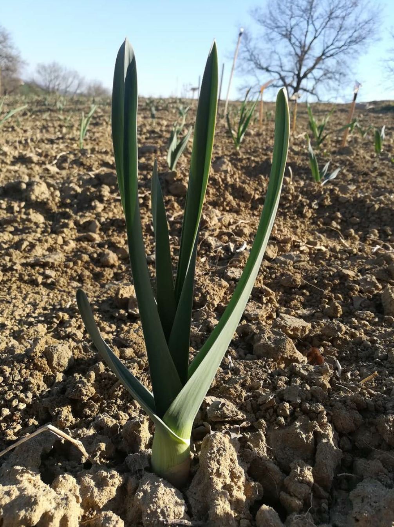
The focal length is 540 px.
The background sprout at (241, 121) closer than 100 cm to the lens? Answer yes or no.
No.
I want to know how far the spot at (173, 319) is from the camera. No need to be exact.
I'd estimate 72 cm.
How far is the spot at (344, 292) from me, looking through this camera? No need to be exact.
Roughly 107 cm.
